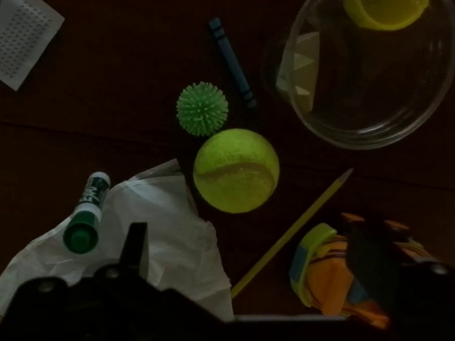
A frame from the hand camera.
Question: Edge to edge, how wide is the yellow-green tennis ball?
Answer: 62 mm

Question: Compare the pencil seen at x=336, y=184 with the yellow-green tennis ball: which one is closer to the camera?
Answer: The yellow-green tennis ball

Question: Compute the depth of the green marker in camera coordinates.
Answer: 195 mm

